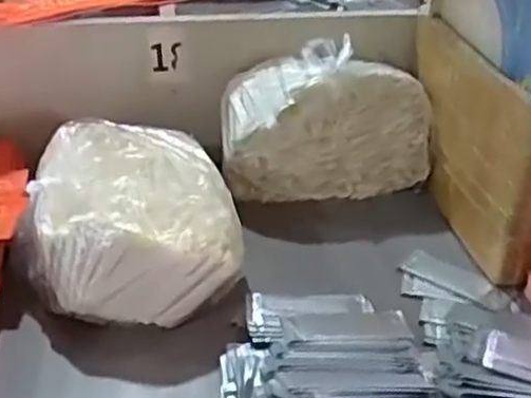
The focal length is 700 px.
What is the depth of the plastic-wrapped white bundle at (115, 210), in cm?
73.4
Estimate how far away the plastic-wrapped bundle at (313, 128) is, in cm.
87.7
